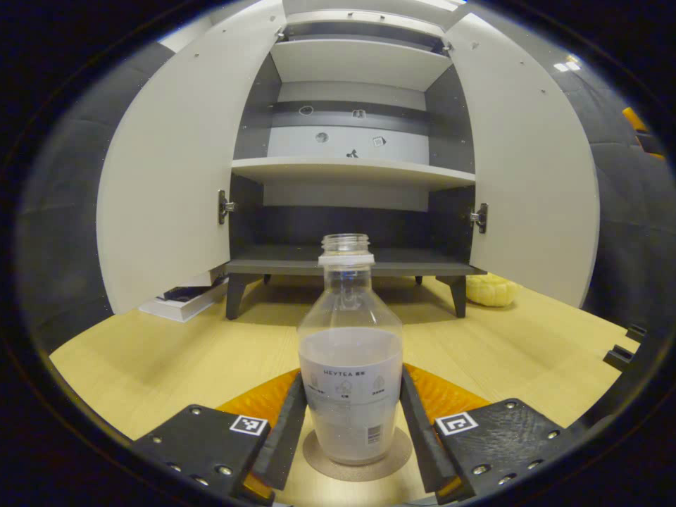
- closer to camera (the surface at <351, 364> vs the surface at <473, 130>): The surface at <351, 364>.
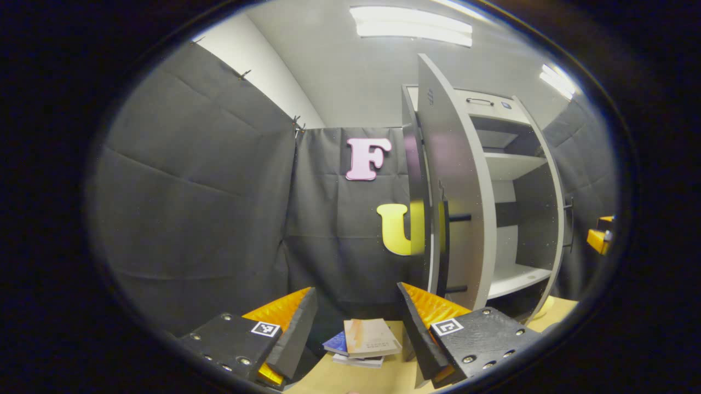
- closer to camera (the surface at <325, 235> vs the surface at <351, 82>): The surface at <325, 235>.
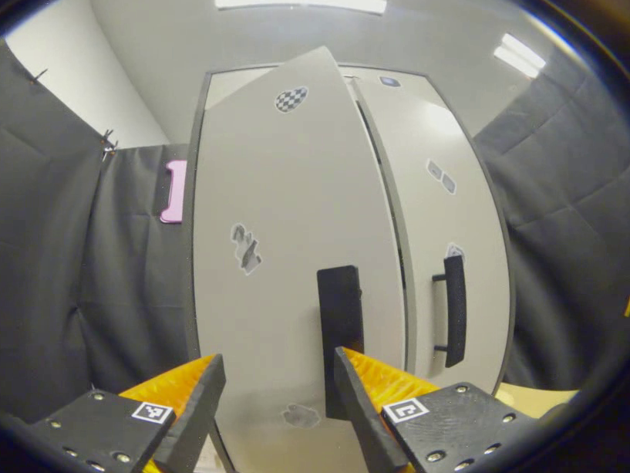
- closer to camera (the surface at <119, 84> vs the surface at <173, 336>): The surface at <173, 336>.
